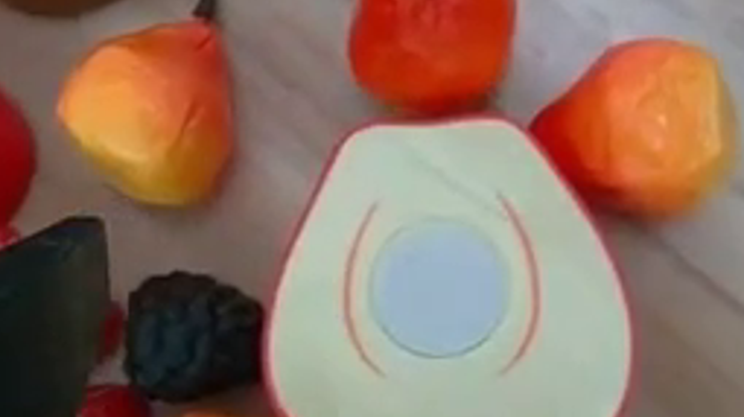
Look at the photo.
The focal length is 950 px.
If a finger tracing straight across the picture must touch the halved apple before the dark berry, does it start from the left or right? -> right
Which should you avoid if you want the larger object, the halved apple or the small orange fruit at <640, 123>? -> the small orange fruit
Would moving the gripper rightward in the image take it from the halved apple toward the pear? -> no
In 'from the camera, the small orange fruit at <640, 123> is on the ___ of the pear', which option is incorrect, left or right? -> left
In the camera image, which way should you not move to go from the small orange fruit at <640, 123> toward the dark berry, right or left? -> right
